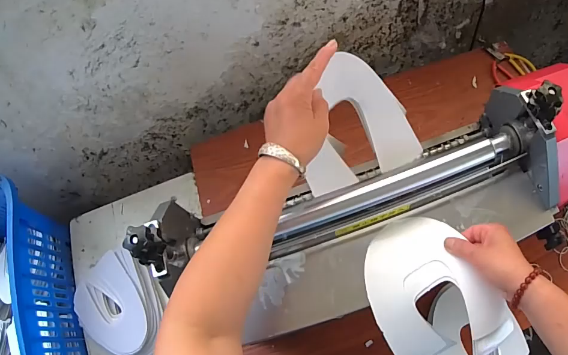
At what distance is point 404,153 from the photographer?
488 millimetres

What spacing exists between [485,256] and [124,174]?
94.0 cm

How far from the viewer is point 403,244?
44.4 cm

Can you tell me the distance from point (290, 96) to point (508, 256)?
0.300 m

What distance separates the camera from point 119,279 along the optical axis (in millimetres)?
704

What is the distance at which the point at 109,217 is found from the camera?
803 millimetres

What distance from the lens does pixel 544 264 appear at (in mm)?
561

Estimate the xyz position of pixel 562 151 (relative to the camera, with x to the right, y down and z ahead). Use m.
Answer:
(0.375, -0.028, 0.396)

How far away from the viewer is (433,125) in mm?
721

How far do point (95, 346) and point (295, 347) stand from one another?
465mm

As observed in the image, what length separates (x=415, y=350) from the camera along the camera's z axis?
426 millimetres

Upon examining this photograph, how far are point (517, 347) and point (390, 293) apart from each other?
0.317 meters

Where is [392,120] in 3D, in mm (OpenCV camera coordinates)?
(147, -76, 480)

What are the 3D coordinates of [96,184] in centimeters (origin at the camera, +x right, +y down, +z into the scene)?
(-56.0, 3.1, 99.7)

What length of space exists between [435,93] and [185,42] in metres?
0.542

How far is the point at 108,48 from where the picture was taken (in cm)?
61.9

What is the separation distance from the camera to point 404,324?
1.386 feet
